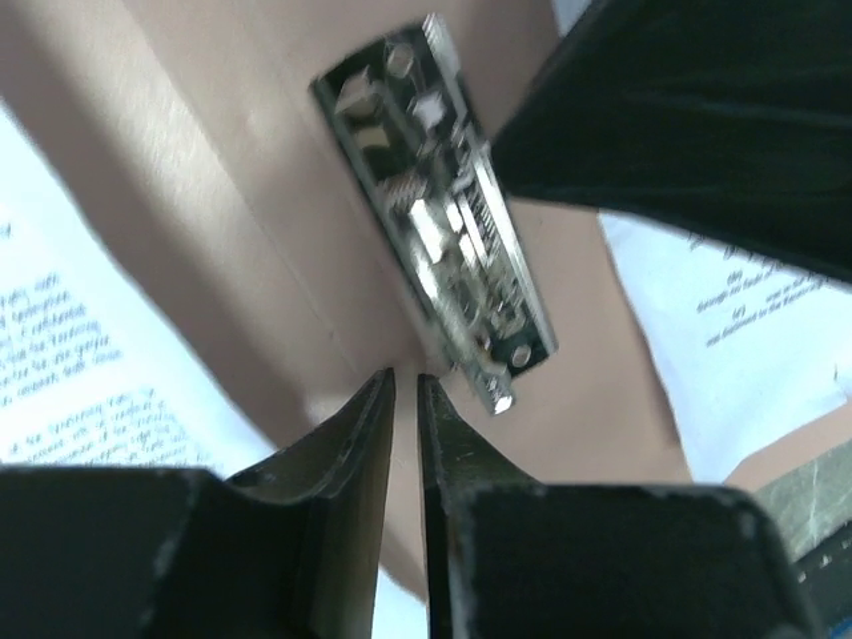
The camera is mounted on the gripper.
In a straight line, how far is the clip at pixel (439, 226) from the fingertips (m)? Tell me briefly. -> That's about 0.046 meters.
